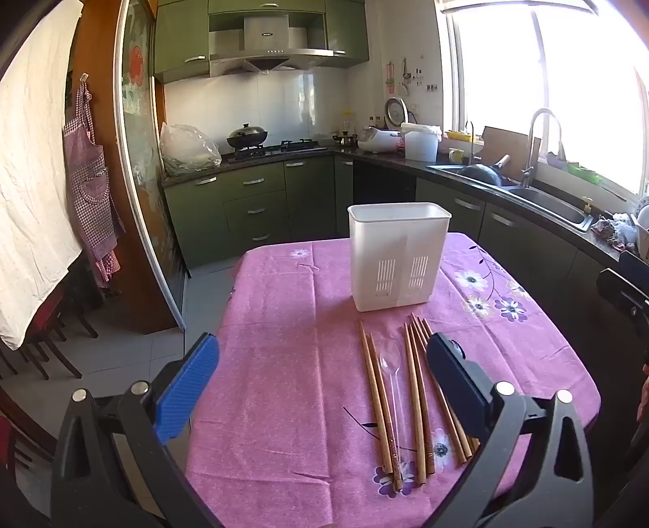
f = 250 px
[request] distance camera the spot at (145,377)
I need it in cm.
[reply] 99.3
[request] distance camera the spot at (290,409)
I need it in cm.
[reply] 25.6
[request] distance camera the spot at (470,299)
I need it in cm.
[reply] 39.3
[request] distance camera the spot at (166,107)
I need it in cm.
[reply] 147.4
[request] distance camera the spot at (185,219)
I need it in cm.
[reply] 155.3
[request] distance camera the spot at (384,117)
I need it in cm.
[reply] 174.3
